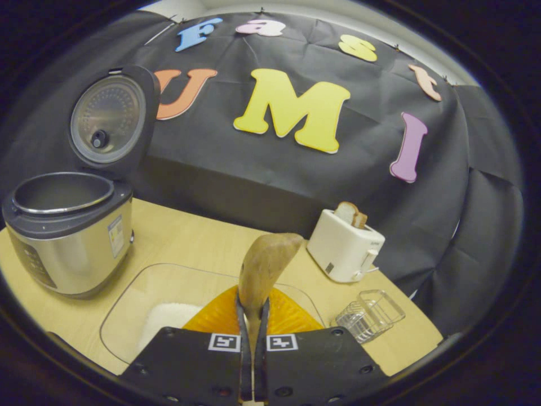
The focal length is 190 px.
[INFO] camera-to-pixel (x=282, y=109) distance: 0.559 m
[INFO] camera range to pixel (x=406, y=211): 0.614 m
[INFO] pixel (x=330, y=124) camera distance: 0.559 m
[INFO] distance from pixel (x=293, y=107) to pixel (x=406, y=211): 0.617 m
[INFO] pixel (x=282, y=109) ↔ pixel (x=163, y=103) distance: 0.462 m
